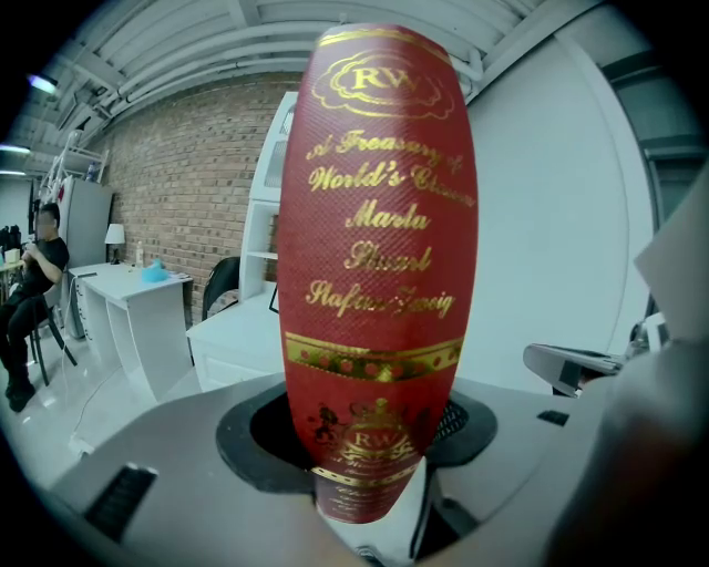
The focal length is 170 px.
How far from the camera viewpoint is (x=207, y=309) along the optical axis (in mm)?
546

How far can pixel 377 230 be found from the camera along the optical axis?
4.6cm

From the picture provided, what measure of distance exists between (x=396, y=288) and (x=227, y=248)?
1316 mm

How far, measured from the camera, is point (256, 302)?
2.587 feet

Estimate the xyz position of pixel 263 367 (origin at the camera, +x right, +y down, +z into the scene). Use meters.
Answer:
(-0.291, 0.257, 0.453)

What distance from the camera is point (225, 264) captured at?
63.3cm

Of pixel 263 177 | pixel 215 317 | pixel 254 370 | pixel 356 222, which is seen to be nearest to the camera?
pixel 356 222

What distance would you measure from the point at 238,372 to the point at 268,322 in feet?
0.769

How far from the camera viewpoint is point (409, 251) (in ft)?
0.153

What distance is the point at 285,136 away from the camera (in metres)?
0.622

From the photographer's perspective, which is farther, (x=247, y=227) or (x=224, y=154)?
(x=224, y=154)

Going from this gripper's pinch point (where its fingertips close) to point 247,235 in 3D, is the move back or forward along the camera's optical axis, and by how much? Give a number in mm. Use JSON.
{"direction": "forward", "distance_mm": 590}

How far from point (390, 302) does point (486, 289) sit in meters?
1.059

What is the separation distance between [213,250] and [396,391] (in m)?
1.402

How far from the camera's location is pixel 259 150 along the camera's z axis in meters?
0.870

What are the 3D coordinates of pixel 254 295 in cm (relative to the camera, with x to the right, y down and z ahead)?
(-57.4, 5.8, 85.6)

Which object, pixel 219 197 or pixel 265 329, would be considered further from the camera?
pixel 219 197

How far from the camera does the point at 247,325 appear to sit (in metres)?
0.583

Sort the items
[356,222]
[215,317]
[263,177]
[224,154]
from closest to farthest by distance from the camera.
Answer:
1. [356,222]
2. [215,317]
3. [263,177]
4. [224,154]

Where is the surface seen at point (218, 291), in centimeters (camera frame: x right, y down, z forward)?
(-59.7, 3.0, 60.8)

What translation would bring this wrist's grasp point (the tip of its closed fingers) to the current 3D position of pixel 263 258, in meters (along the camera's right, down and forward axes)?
(-0.569, -0.212, 0.816)

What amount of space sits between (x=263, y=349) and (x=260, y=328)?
5.51 inches

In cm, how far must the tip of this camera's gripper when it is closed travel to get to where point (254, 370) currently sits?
52.7

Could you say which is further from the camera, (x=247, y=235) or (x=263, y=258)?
(x=263, y=258)

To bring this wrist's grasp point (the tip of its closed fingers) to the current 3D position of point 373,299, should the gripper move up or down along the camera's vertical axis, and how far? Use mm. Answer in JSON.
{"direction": "up", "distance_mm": 49}

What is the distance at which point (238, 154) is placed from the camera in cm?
85.5

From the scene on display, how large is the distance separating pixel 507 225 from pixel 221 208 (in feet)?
5.869
